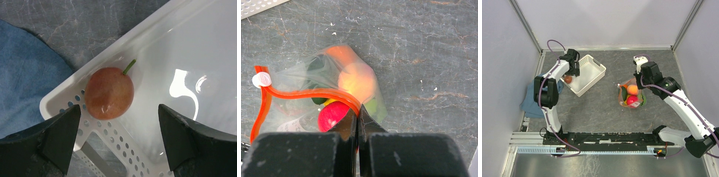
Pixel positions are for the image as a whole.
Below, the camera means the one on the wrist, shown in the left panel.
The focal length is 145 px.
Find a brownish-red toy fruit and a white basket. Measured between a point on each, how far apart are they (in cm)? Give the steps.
Brownish-red toy fruit: at (109, 93), depth ≈ 14.8 cm
White basket: at (177, 44), depth ≈ 16.4 cm
Offset in the image plane ≈ 9.4 cm
Depth offset = 16.4 − 14.8 = 1.6 cm
Total distance = √(offset in the image plane² + depth offset²) = √(9.4² + 1.6²) = 9.5 cm
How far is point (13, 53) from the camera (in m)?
0.187
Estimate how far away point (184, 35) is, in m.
0.159
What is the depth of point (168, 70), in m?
0.178
